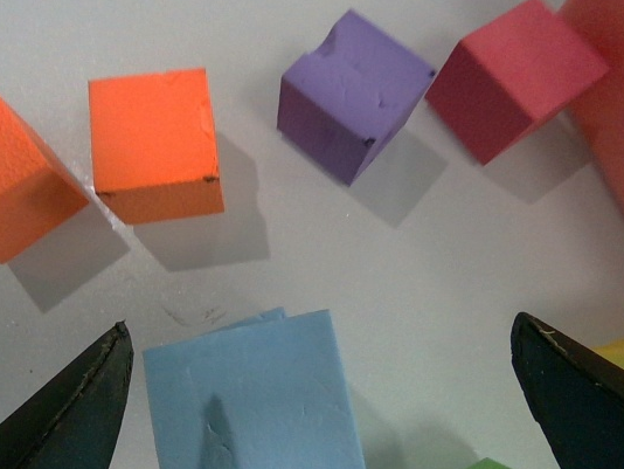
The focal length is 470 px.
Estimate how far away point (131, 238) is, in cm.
26.7
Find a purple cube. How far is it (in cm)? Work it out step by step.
Location: (348, 96)
Edges: (301, 149), (393, 41)
Size in pixels = sqrt((393 - 301)^2 + (149 - 41)^2) = 142 px
Actual size: about 7.5 cm
Depth = focal length * actual size / size in pixels = 470 * 7.5 / 142 = 24.8 cm
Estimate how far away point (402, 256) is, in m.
0.270
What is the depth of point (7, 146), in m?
0.210
